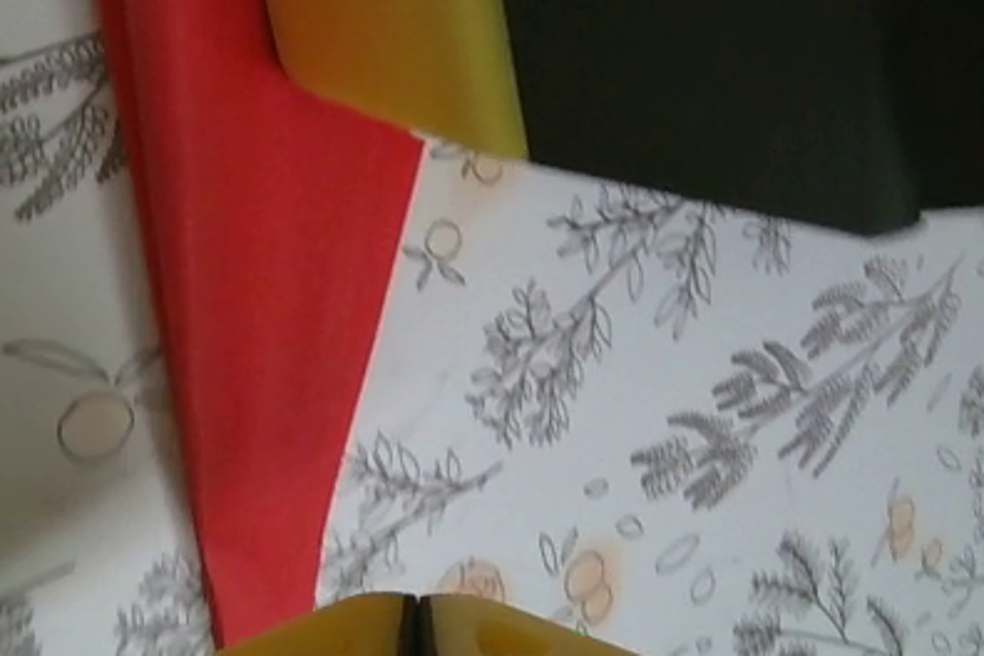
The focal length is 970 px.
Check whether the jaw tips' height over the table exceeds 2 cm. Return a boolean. true
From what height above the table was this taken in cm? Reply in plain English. It's 10.8 cm up.
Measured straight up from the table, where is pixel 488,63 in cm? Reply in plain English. Its height is 3.8 cm.
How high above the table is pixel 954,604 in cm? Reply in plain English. Its height is 0.0 cm.
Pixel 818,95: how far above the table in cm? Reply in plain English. Its height is 6.0 cm.
